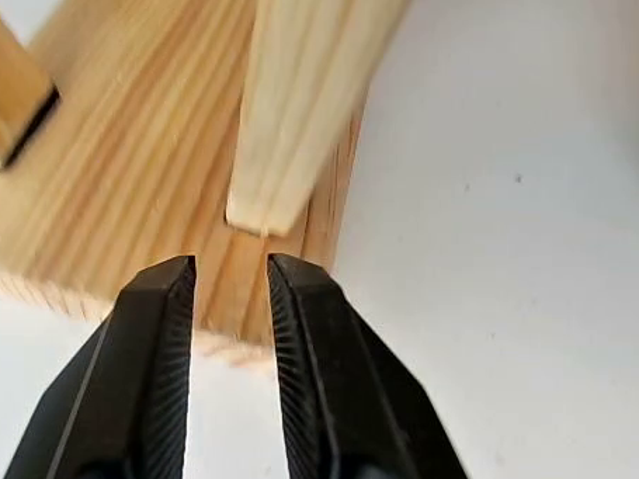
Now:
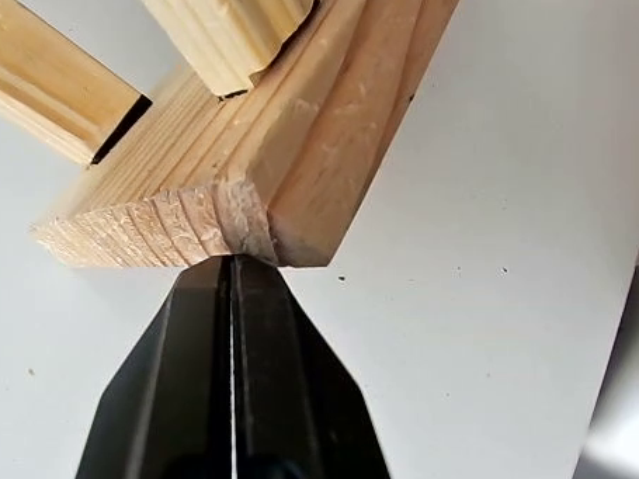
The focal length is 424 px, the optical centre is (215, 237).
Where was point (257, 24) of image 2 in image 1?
moved
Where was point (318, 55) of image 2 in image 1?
moved
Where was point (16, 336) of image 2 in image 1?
out of view
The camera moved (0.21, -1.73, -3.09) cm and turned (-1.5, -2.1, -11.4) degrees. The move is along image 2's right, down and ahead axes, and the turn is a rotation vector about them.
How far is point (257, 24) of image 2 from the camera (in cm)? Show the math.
Match in image 1: it moved, so can't triangulate
Depth ≈ 8.8 cm
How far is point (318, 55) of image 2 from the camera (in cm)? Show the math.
Match in image 1: it moved, so can't triangulate
Depth ≈ 8.7 cm
